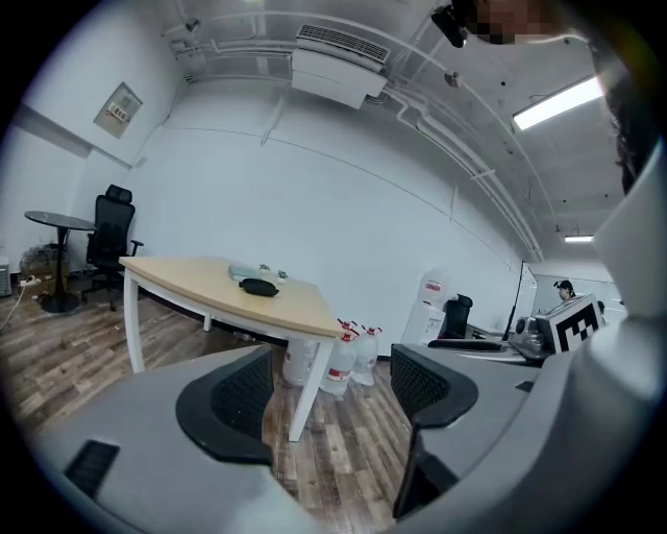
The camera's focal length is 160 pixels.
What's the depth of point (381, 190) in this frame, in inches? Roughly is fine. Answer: About 67 inches
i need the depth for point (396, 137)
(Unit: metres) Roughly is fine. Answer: About 1.71 metres
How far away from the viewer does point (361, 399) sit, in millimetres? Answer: About 1063 millimetres
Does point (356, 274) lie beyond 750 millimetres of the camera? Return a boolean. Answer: True
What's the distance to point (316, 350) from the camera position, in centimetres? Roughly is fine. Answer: About 59 centimetres
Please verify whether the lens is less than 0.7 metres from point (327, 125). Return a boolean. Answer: False
